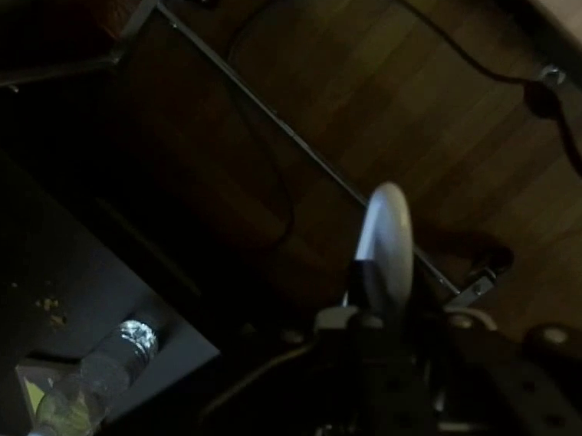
Q1. Need the closer of pixel <534, 433> and pixel <429, 240> to the camera.
A1. pixel <534, 433>

Q2. Find which of pixel <333, 24> and pixel <380, 429> lies farther from the camera.
A2. Pixel <333, 24> is the farther one.

Q3. Find which of pixel <501, 135> and pixel <187, 358> lies farther from the camera.
A3. It would be pixel <501, 135>.

Q4. Give me the depth of pixel <532, 212>.
A4. Roughly 92.6 centimetres.

